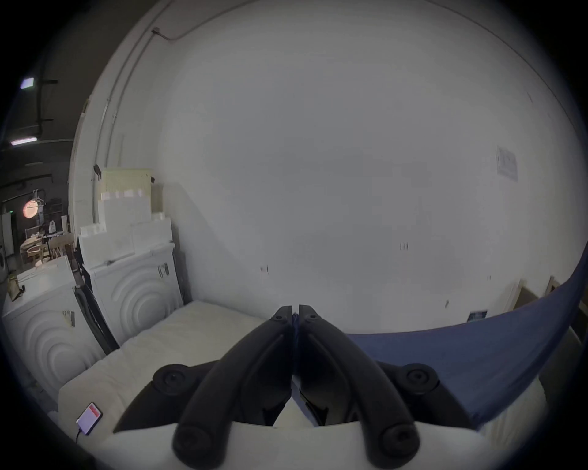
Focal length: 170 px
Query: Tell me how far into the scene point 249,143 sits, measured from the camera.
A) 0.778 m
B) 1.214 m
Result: A
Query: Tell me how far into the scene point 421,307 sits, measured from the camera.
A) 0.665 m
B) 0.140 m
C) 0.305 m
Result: A
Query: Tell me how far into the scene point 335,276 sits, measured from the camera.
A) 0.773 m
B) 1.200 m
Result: A
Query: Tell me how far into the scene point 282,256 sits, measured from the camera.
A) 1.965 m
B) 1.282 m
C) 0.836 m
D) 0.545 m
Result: C
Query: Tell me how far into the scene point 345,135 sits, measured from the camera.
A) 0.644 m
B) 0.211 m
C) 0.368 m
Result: A
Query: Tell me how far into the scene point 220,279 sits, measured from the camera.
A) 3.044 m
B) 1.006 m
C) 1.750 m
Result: B
